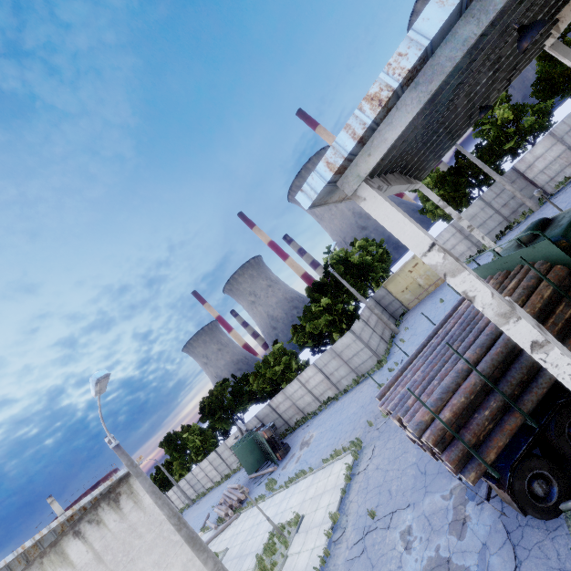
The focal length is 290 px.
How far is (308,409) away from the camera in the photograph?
3011 centimetres

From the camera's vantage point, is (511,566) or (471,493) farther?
(471,493)

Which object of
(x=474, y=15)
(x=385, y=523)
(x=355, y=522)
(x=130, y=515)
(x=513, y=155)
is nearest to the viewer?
(x=474, y=15)

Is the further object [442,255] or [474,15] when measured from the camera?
[442,255]

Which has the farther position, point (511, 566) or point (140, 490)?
point (140, 490)

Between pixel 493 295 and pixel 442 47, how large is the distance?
3197mm

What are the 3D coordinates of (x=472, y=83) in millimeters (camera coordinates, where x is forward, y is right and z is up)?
(8349, 5428, 5837)

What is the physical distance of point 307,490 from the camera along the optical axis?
17.3 m

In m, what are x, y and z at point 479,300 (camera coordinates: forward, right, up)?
(4.20, 2.81, -0.22)

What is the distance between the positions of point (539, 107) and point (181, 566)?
3858cm

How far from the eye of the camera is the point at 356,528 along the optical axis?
1136cm

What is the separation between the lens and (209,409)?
39.3 m

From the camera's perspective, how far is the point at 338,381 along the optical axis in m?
27.5

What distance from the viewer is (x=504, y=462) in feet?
21.9

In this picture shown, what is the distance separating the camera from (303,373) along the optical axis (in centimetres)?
2904

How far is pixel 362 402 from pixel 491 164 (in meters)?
23.4

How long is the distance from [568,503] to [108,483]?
1582 centimetres

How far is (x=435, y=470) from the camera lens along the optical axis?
10376 millimetres

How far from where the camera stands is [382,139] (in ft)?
13.0

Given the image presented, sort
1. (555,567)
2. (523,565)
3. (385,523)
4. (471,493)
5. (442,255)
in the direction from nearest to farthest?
(442,255), (555,567), (523,565), (471,493), (385,523)

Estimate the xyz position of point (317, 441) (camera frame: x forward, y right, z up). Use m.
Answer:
(22.26, 2.50, -11.89)

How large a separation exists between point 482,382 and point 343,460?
498 inches

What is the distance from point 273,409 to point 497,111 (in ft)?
116
